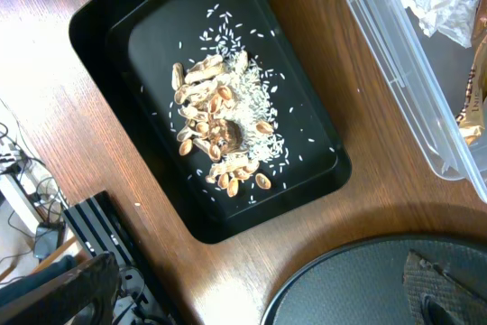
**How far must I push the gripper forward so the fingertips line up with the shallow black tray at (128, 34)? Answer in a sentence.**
Counting only the direction the gripper points, the shallow black tray at (128, 34) is ahead of the jaw tips by 27.1 centimeters.

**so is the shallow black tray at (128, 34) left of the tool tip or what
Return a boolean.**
True

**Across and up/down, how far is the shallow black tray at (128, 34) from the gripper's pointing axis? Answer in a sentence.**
The in-plane displacement from the gripper axis to the shallow black tray at (128, 34) amounts to 14.6 centimeters left and 5.8 centimeters up.

